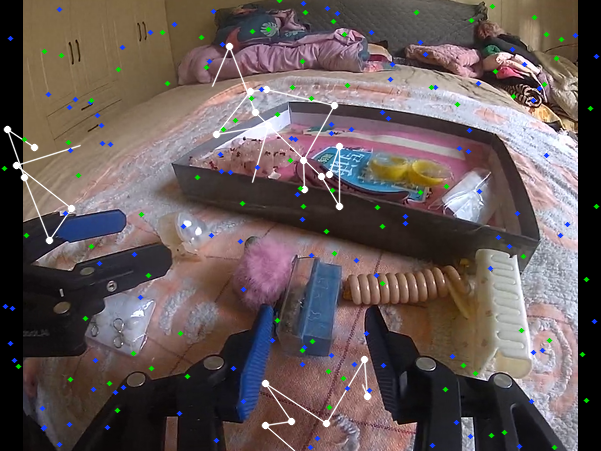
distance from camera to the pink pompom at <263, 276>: 5.0 in
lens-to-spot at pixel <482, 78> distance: 45.7 in
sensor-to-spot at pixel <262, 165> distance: 8.6 in
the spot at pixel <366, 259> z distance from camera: 6.5 in
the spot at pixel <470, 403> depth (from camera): 2.1 in
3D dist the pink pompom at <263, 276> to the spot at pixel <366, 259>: 2.8 in
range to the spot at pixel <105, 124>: 37.5 in
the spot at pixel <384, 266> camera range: 6.2 in
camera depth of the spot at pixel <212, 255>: 7.1 in
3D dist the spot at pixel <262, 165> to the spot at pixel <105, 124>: 48.6 in
